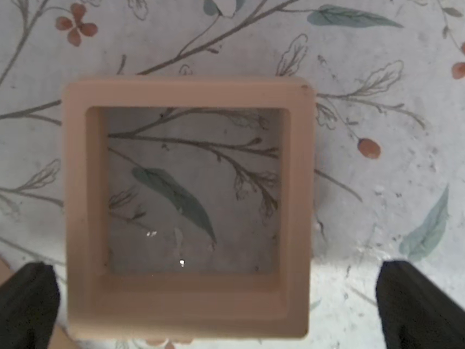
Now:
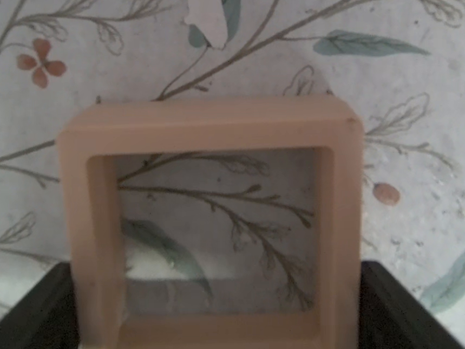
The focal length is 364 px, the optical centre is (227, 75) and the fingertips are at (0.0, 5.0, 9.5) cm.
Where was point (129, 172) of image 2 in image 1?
[146, 124]
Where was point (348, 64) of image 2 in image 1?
[336, 33]
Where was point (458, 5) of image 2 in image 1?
out of view
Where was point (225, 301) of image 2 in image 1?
[227, 246]
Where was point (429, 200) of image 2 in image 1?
[406, 154]
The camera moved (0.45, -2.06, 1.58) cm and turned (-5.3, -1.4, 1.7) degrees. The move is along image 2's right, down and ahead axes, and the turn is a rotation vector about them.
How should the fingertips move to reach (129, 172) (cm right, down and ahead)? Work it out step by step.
Same point in image 1: (146, 124)
Lens distortion: small
Without the rotation = (146, 124) rotated by (5.3, 1.4, -1.7) degrees = (157, 92)
Parallax in y = 92 - 172 = -80 px
Pixels from centre = 92 - 75 = 17 px
Depth = (focal length × move down - pixels from centre × move ahead) / parallax = (364 × (-2.06) - 17 × 1.58) / (-80) = (-749.84 - 26.86) / (-80) = -776.7 / (-80) = 9.7 cm
Right of the camera ≈ -2.6 cm
Down from the camera ≈ 2.4 cm
Offset = (right, down, depth) - fingertips = (-2.6, 2.4, 9.7) - (0.0, 5.0, 9.5) = (-2.6, -2.6, 0.2) cm
Is that point where the fingertips would close? no
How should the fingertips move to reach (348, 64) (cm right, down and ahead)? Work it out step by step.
Same point in image 1: (336, 33)
Lens distortion: small
Without the rotation = (336, 33) rotated by (5.3, 1.4, -1.7) degrees = (346, -5)
Parallax in y = -5 - 64 = -69 px
Pixels from centre = -5 - 75 = -80 px
Depth = (focal length × move down - pixels from centre × move ahead) / parallax = (364 × (-2.06) - (-80) × 1.58) / (-69) = (-749.84 - (-126.4)) / (-69) = -623.44 / (-69) = 9.0 cm
Right of the camera = (x - centre x) × depth / focal length = (348 - 227) × 9.0 / 364 = 3.0 cm
Down from the camera = (y - centre y) × depth / focal length = (64 - 75) × 9.0 / 364 = -0.3 cm
Offset = (right, down, depth) - fingertips = (3.0, -0.3, 9.0) - (0.0, 5.0, 9.5) = (3.0, -5.3, -0.5) cm
Is that point where the fingertips would close? no
